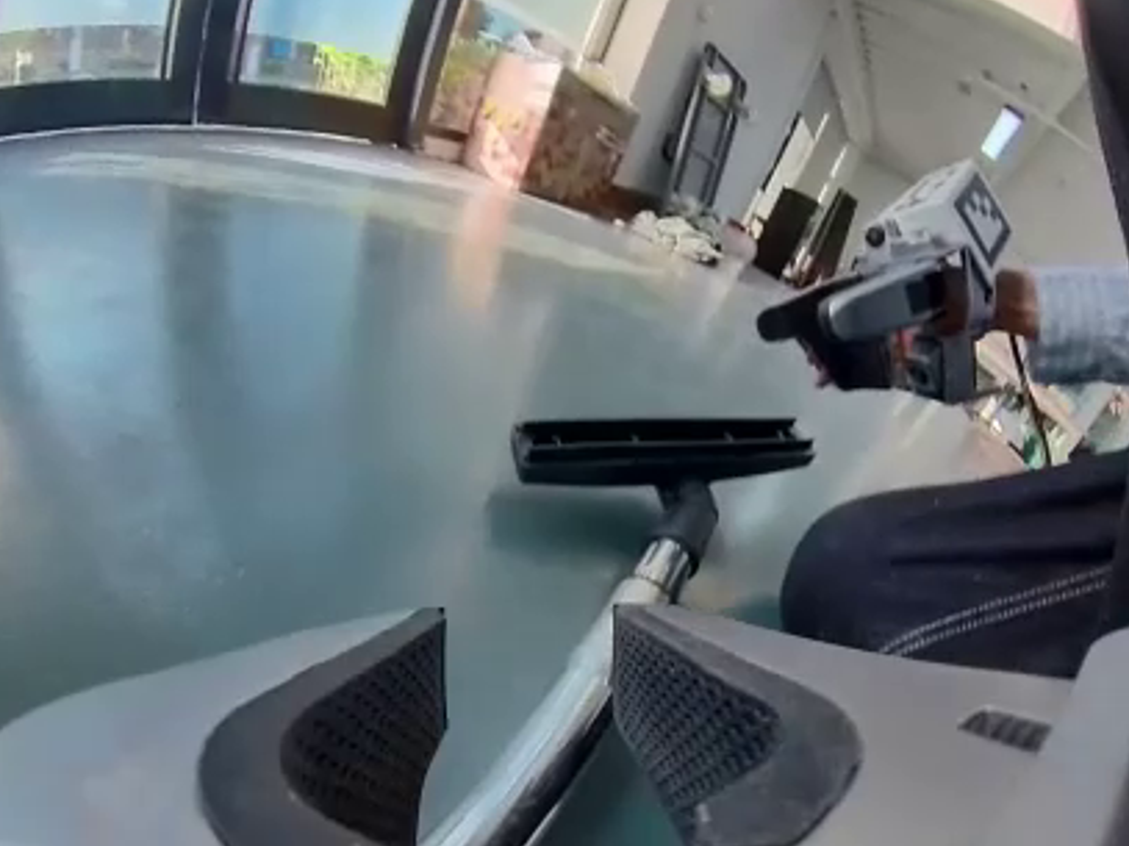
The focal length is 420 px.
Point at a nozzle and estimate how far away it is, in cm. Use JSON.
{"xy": [658, 447], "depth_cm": 29.0}
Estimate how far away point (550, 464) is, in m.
0.27
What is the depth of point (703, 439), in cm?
30.6
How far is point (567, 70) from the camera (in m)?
1.28
